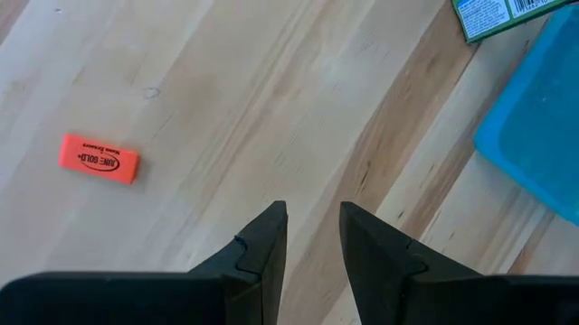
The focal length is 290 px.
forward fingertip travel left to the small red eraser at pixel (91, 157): 83 millimetres
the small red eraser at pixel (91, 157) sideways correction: 141 millimetres left
